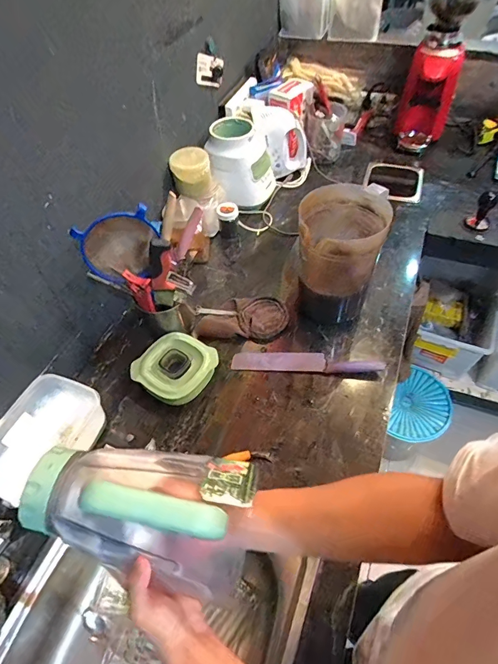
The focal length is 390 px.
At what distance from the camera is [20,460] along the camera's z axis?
0.65 meters

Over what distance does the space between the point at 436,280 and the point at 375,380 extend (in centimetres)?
96.2

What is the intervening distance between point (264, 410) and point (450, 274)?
1150mm

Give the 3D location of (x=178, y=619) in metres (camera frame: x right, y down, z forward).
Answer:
(-0.073, 0.297, 0.402)

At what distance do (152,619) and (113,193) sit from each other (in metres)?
0.69

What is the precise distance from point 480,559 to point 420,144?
4.109ft

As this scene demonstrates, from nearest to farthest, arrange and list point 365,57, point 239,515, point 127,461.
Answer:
1. point 239,515
2. point 127,461
3. point 365,57

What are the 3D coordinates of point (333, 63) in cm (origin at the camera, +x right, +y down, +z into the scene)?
(26.8, -85.7, 123.9)

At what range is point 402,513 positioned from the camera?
0.38m

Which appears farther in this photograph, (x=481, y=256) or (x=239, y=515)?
(x=481, y=256)

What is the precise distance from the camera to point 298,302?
84.8 centimetres

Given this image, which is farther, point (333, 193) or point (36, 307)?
point (333, 193)

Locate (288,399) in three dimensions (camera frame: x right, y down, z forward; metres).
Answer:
(0.075, 0.127, 0.733)

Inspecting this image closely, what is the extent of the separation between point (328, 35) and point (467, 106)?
50.3 cm

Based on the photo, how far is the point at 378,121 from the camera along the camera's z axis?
130.2 centimetres

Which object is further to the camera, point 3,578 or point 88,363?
point 88,363

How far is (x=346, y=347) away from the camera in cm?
80.0

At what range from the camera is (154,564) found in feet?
1.27

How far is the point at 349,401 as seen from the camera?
29.04 inches

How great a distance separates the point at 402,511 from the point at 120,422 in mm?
520

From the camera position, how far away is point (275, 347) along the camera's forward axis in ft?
2.65

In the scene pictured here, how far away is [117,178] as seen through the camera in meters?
0.76

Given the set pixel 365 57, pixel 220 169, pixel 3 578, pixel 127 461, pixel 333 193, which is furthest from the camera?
pixel 365 57
